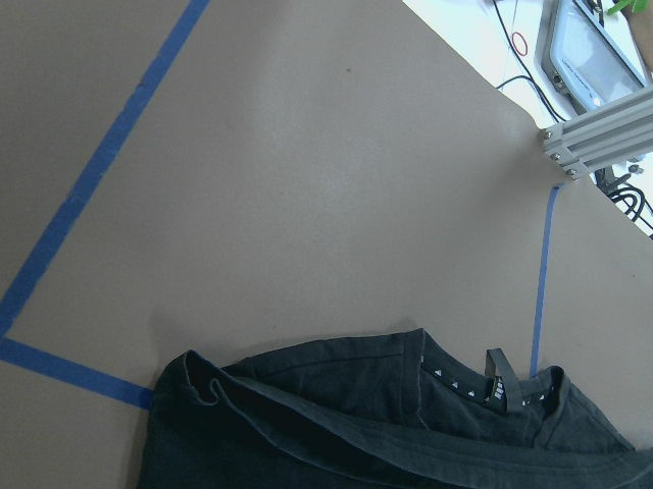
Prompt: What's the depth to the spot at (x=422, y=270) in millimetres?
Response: 388

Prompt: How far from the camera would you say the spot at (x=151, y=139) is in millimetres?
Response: 284

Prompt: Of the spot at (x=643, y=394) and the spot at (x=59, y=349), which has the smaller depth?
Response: spot at (x=59, y=349)

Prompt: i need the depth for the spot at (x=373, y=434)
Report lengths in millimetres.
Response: 320

